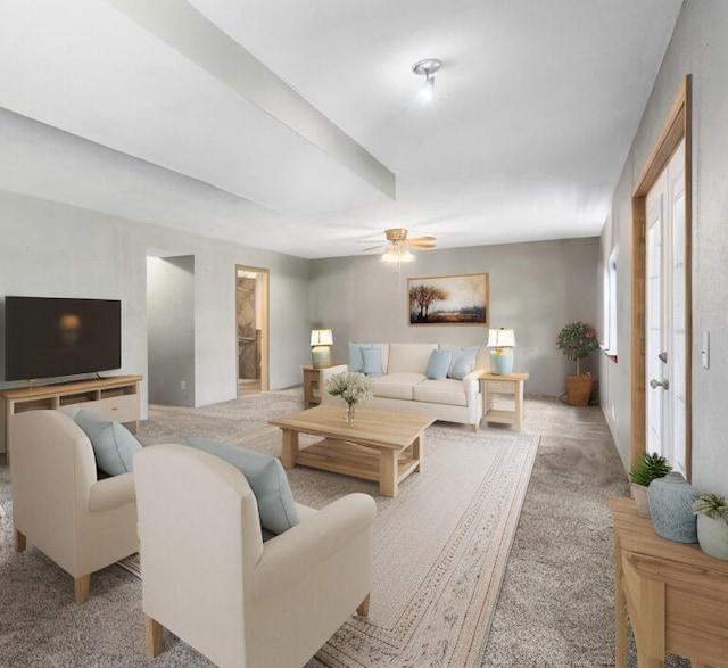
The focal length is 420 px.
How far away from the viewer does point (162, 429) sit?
4824mm

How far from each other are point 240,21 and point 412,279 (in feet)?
20.0

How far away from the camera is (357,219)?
5.11m

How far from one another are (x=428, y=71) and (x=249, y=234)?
4492mm

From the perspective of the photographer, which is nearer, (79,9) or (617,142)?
(79,9)

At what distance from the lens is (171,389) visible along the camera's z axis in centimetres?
622

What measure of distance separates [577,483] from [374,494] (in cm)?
154

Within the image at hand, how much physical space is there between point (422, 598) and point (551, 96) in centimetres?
269

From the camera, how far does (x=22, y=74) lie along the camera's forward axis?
1.81m

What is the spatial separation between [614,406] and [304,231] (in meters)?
4.34

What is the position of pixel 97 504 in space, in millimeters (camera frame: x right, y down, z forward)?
(-1166, 746, 1846)

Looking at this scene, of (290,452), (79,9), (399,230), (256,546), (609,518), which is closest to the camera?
(256,546)

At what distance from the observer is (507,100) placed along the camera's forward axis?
7.91 ft

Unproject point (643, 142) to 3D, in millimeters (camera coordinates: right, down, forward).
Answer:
(1684, -1152, 2547)

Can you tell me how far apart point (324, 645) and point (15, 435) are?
6.03 ft

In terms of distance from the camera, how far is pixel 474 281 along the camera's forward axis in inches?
282

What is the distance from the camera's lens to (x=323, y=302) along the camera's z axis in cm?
848

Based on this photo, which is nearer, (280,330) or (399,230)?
(399,230)

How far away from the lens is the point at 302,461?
349cm

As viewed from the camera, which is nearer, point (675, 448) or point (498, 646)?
point (498, 646)

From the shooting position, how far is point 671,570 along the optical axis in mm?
1040

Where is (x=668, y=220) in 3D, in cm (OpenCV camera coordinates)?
(157, -59, 218)

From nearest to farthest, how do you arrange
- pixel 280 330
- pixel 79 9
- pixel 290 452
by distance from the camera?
pixel 79 9 → pixel 290 452 → pixel 280 330
